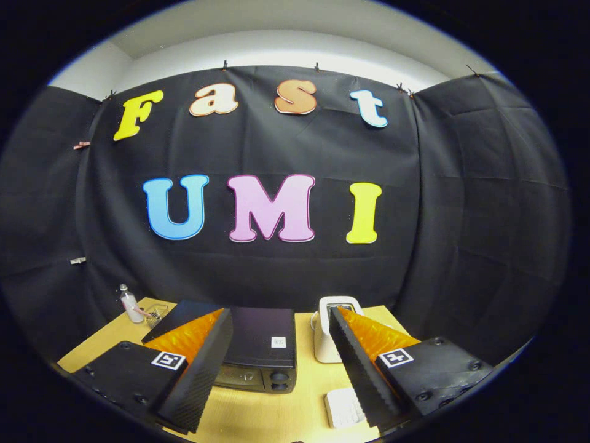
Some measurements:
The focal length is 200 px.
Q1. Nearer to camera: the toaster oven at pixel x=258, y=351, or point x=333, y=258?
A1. the toaster oven at pixel x=258, y=351

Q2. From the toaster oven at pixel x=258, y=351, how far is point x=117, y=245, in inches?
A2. 36.7 in

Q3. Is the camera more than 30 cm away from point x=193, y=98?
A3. yes

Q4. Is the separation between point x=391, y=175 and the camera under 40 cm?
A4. no

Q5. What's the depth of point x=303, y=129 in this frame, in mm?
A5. 829 mm

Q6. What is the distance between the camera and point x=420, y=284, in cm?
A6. 89.3 cm

